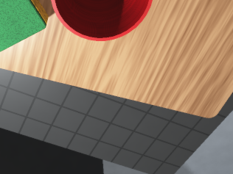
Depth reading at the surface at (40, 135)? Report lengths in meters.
0.450
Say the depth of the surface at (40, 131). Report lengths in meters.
0.446
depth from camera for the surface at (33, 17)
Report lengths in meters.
0.311
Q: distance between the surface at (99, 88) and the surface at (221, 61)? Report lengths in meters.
0.161
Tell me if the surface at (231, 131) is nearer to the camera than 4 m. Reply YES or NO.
YES
